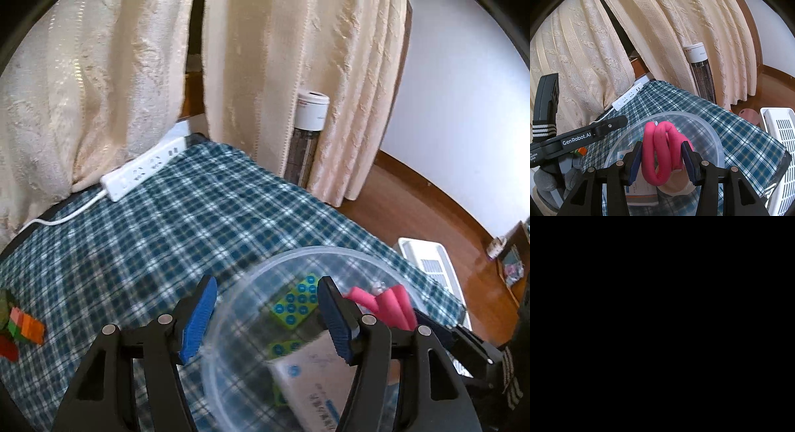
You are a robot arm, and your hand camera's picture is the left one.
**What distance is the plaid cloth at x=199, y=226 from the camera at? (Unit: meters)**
Around 0.26 m

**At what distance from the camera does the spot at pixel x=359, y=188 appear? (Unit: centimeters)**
Around 137 cm

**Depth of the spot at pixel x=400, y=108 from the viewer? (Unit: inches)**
Around 64 in

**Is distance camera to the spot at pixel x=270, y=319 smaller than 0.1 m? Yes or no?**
No

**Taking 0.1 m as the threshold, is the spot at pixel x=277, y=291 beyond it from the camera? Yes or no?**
Yes

